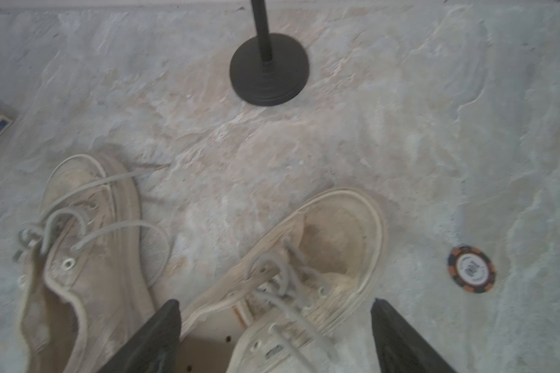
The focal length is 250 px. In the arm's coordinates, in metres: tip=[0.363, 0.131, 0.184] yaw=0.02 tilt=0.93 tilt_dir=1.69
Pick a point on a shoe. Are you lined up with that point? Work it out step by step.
Shoe: pixel (299, 282)
Where the gripper would land if lowered straight down: (295, 305)
Error right in the image ≈ 0.004 m
Error up in the image ≈ 0.016 m
Image right, in the arm's axes = (cos(yaw), sin(yaw)) = (cos(0.02), sin(0.02)) = (1.000, 0.020)
Image up, in the arm's axes = (-sin(yaw), cos(yaw)) = (-0.020, 1.000)
Move = error right × image right + error up × image up = 0.004 × (1.000, 0.020) + 0.016 × (-0.020, 1.000) = (0.004, 0.016) m
New position = tip + move = (0.363, 0.131) + (0.004, 0.016) = (0.367, 0.147) m
Distance to move = √(0.004² + 0.016²) = 0.016 m
Lined up (within 0.02 m)? 0.016 < 0.02, so yes
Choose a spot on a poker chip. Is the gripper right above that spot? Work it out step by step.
Poker chip: pixel (472, 269)
Where the gripper would land if lowered straight down: (295, 305)
Error right in the image ≈ 0.170 m
Error up in the image ≈ 0.031 m
Image right, in the arm's axes = (cos(yaw), sin(yaw)) = (cos(0.02), sin(0.02)) = (1.000, 0.020)
Image up, in the arm's axes = (-sin(yaw), cos(yaw)) = (-0.020, 1.000)
Move = error right × image right + error up × image up = 0.170 × (1.000, 0.020) + 0.031 × (-0.020, 1.000) = (0.169, 0.034) m
New position = tip + move = (0.363, 0.131) + (0.169, 0.034) = (0.532, 0.165) m
Distance to move = √(0.169² + 0.034²) = 0.172 m
Lined up (within 0.02 m)? 0.172 ≥ 0.02, so no
